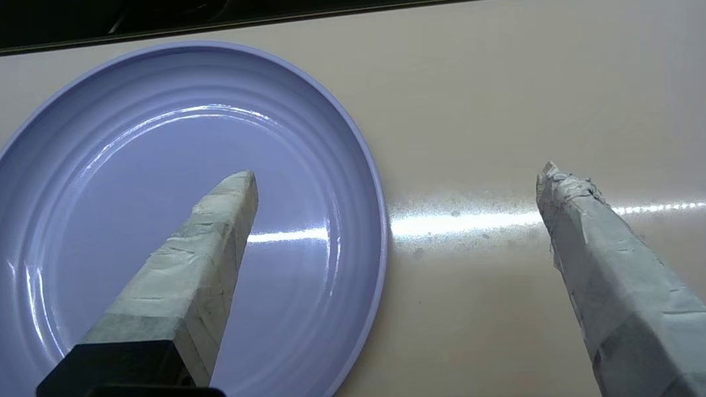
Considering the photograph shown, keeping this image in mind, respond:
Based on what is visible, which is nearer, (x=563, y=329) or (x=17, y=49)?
(x=563, y=329)

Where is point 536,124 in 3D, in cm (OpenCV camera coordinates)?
(8.8, -3.5, 20.0)

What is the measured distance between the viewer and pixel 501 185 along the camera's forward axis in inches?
7.73

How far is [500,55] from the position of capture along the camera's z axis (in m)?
0.212

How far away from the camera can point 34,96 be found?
250mm

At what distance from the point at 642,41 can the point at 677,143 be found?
0.054 m

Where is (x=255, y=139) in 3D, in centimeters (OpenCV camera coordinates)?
(-4.8, -2.9, 21.3)

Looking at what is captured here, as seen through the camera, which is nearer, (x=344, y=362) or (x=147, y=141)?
(x=344, y=362)

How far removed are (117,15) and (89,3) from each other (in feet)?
0.072

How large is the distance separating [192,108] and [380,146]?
0.101 m

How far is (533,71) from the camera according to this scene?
207 millimetres

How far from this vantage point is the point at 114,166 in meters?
0.228

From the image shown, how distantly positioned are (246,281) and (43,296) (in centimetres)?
10.3

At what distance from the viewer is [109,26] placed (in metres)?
0.254

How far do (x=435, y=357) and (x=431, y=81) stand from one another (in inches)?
5.20

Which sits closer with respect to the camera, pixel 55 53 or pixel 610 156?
pixel 610 156

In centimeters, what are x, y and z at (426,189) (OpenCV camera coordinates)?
(3.5, -0.4, 20.2)

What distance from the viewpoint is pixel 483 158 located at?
0.659 ft

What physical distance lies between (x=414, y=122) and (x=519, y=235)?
7.4 cm

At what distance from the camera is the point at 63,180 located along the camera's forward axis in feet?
0.764

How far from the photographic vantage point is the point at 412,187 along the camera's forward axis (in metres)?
0.203
